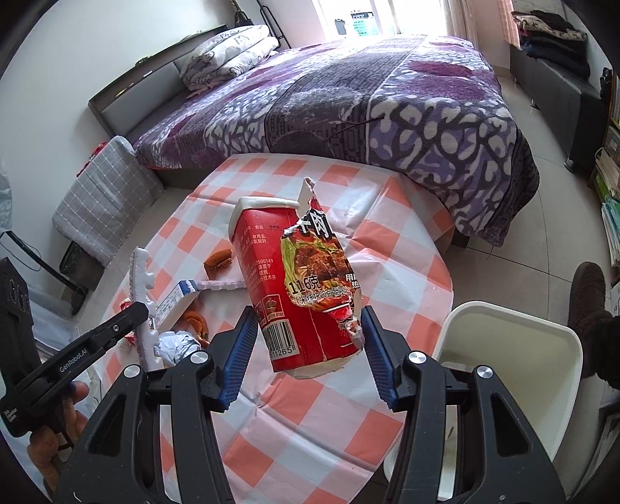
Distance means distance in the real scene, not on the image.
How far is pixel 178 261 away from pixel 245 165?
10.78 inches

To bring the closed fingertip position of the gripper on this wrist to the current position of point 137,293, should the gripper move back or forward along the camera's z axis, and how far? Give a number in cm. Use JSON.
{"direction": "forward", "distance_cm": 4.3}

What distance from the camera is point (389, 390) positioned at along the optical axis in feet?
0.220

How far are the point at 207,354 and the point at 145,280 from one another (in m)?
0.156

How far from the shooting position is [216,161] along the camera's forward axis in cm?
72.1

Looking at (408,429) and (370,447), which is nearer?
(408,429)

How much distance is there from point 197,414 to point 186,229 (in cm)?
48.5

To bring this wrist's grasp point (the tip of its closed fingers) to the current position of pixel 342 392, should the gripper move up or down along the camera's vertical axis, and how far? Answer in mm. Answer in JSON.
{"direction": "down", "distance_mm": 109}

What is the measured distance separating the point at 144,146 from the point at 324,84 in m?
1.098

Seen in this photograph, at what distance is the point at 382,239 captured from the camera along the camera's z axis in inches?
12.33

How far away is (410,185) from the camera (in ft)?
1.334

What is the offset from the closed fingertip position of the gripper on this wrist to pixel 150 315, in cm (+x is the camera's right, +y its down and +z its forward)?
(-14.7, 2.1, 5.0)

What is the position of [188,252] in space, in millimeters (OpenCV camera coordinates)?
(-235, -1, 421)

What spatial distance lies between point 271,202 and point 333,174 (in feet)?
1.046

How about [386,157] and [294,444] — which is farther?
[386,157]

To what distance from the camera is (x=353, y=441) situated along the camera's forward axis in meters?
0.182

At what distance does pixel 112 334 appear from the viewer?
12.7 centimetres

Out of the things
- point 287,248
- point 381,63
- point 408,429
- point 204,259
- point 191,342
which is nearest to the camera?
point 408,429

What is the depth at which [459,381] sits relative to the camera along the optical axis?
6.5cm

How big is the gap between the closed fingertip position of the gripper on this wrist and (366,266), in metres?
0.174

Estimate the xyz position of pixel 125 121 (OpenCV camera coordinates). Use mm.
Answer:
(-1316, -940, 1118)

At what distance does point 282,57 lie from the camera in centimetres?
124.9

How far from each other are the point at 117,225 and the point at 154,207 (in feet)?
0.891

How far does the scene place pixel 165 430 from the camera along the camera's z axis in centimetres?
23.0

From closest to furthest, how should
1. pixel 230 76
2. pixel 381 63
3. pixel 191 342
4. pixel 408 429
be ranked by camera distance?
pixel 408 429
pixel 191 342
pixel 381 63
pixel 230 76

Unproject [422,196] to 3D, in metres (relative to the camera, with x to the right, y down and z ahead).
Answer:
(0.217, -0.109, 0.416)

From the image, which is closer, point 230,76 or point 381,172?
point 381,172
